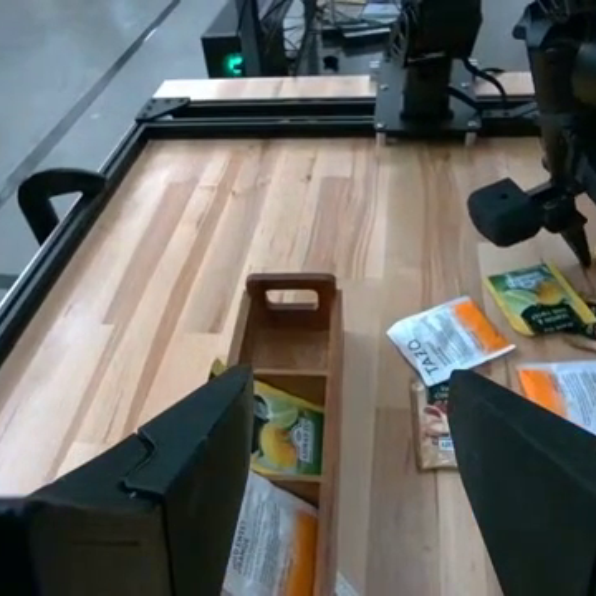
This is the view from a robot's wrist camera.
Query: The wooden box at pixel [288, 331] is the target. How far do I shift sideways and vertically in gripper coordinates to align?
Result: Move 3.1 centimeters to the left and 12.0 centimeters down.
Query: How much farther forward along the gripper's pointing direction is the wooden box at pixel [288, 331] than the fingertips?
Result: That'd be 31.5 centimeters.
